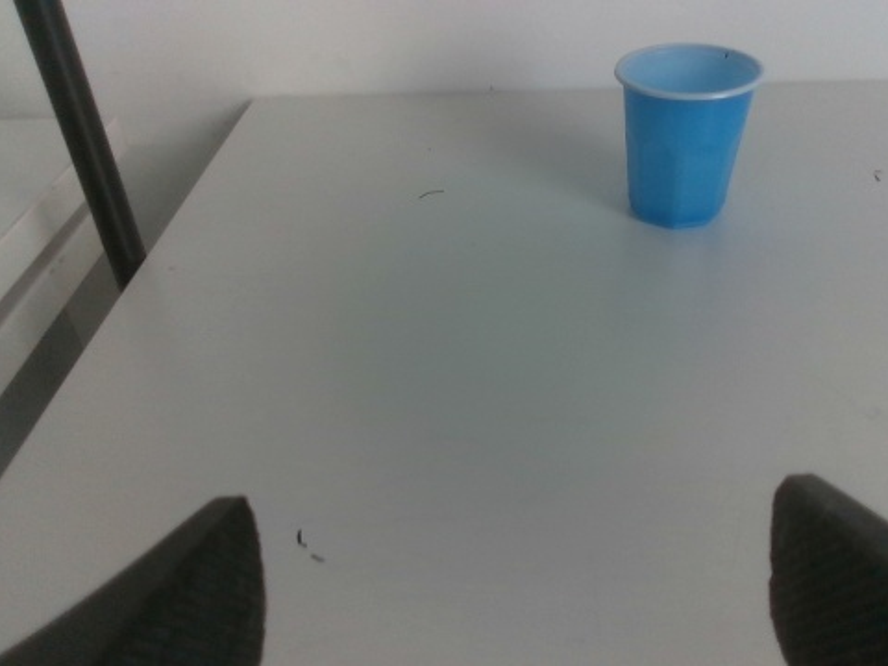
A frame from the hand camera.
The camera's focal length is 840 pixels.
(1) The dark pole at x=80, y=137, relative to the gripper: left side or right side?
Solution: Left
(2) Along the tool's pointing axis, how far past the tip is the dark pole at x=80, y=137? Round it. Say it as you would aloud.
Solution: Thirty-two centimetres
